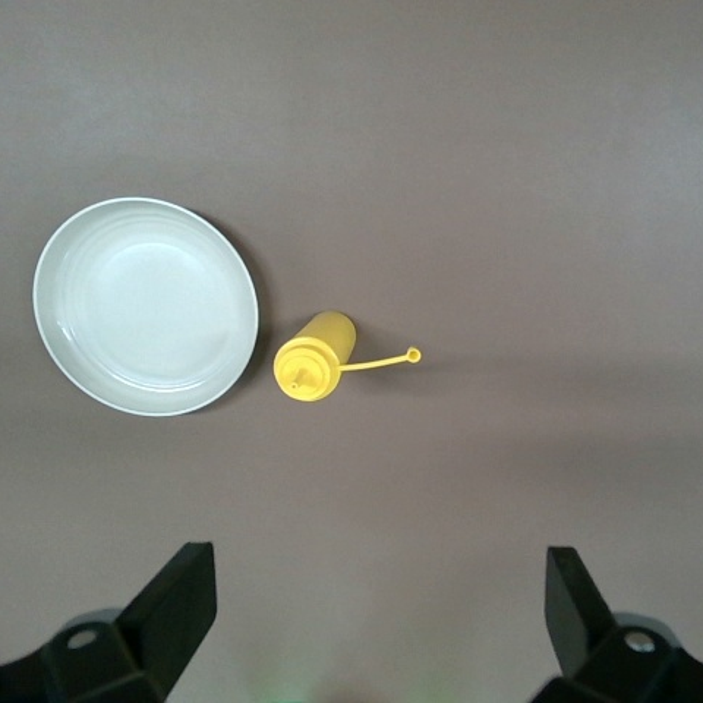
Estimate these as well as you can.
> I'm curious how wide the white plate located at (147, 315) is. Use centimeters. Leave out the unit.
19.8
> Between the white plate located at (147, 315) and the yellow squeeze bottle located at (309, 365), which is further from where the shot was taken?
white plate
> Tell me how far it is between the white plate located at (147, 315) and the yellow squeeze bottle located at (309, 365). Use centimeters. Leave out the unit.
22.8
